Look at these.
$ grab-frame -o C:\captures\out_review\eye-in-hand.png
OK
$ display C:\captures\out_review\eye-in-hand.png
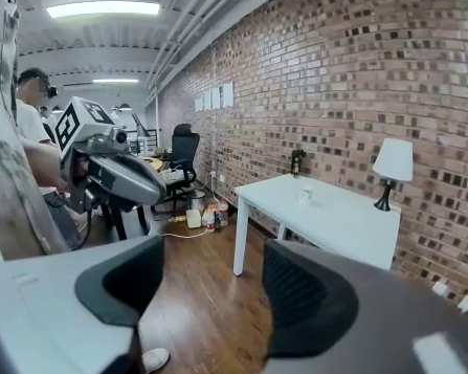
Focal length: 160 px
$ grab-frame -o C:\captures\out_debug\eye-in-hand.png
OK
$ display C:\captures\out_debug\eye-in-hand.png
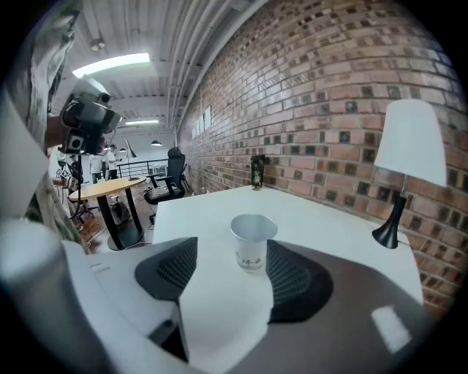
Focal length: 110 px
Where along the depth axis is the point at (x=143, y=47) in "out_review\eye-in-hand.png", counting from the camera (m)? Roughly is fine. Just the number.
2.3
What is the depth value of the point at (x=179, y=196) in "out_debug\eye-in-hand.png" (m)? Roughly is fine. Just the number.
1.5
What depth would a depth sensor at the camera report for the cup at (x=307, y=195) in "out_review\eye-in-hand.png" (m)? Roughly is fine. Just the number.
0.8
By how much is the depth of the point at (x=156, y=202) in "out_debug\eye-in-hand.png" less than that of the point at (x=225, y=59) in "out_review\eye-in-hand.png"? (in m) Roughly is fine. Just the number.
0.3
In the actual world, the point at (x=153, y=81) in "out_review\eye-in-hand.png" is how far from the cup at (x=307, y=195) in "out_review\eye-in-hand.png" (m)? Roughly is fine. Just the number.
5.1
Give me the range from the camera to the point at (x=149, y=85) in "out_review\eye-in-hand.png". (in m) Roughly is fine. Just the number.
3.9
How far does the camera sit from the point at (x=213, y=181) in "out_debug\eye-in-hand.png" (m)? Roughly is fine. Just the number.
1.5
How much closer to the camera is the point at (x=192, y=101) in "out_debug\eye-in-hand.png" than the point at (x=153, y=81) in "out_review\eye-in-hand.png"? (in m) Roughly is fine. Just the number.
1.6
